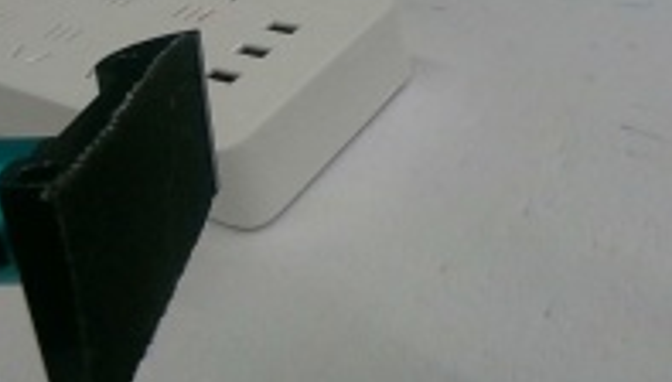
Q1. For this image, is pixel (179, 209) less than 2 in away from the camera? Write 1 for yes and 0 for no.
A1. 0

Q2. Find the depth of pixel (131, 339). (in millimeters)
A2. approximately 92 mm

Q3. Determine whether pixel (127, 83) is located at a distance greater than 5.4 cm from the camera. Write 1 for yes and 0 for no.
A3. 1

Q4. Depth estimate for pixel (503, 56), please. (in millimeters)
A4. approximately 245 mm

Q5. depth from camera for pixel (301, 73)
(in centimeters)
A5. approximately 21.0 cm

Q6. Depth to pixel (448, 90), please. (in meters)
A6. approximately 0.238 m

